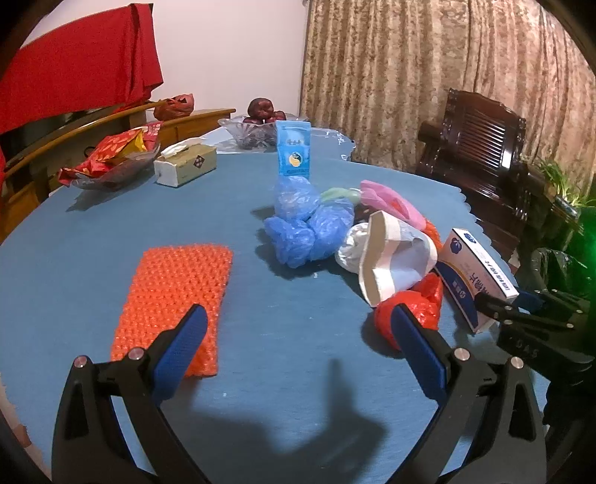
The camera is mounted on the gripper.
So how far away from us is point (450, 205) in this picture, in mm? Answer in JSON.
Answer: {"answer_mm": 389}
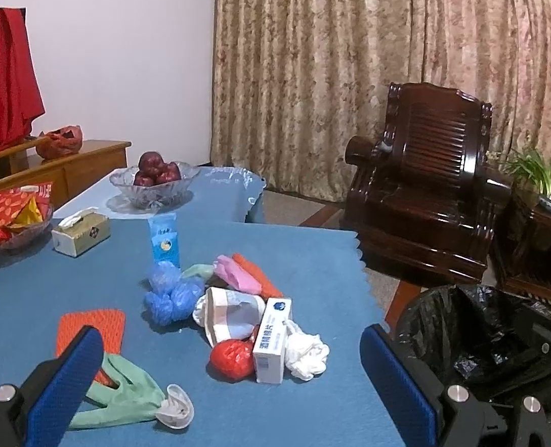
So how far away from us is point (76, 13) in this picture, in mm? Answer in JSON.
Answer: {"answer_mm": 1283}
